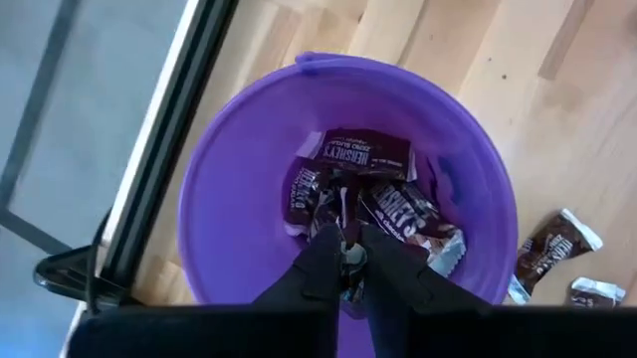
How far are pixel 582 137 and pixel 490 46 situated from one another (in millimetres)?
91

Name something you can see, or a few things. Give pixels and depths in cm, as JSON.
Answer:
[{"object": "purple basket", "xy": [240, 189], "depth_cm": 18.6}]

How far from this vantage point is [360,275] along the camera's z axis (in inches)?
3.59

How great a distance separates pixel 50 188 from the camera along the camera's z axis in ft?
4.206

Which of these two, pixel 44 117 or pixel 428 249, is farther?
pixel 44 117

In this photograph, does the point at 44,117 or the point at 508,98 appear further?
the point at 44,117

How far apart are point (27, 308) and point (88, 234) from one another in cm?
46.6

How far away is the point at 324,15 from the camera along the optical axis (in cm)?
24.5

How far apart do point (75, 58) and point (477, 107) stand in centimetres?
150.8

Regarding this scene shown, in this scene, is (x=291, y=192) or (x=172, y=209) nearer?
(x=291, y=192)

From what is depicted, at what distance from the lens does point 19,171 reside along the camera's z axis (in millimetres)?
1301

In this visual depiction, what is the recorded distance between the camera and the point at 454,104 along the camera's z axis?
0.127 m

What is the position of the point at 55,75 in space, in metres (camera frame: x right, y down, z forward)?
(-1.036, -0.417, 1.241)

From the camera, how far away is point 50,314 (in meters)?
1.332

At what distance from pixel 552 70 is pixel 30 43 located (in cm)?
171.8

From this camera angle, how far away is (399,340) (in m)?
0.062

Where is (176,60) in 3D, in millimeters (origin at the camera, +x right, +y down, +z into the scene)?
(-111, -94, 247)

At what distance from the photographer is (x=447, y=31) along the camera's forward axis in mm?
232
